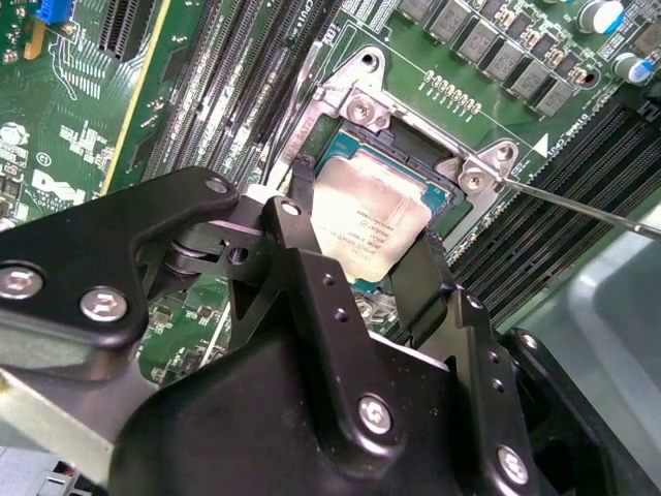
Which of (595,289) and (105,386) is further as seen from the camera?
(595,289)

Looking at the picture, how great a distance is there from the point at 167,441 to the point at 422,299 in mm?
94

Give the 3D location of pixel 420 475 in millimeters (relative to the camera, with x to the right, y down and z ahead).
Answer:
(14, 36, 64)

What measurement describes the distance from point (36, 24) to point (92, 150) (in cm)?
4.2

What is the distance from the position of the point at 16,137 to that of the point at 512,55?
165mm

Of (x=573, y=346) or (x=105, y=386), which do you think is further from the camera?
(x=573, y=346)

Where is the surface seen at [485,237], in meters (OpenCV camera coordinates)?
(0.061, -0.003, 0.159)

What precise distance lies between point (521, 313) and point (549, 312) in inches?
0.45

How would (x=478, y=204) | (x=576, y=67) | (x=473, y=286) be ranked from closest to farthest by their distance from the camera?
(x=576, y=67)
(x=478, y=204)
(x=473, y=286)

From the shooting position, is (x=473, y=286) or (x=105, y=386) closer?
(x=105, y=386)

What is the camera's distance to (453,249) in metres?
0.163

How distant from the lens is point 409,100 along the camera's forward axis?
0.132m

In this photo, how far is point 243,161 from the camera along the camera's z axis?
0.468ft

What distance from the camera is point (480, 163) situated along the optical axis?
0.454 ft

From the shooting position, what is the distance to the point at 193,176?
0.102 metres

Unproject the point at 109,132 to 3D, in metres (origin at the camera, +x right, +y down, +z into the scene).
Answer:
(-0.075, -0.039, 0.140)

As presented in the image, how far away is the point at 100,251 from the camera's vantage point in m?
0.069

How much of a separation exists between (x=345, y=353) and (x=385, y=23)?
0.099 meters

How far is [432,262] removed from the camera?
0.134 meters

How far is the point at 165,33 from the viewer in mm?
96

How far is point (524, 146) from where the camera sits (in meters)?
0.140

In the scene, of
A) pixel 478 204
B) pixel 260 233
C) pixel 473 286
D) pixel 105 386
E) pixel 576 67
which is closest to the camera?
pixel 105 386

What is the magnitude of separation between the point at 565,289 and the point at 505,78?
0.096 m
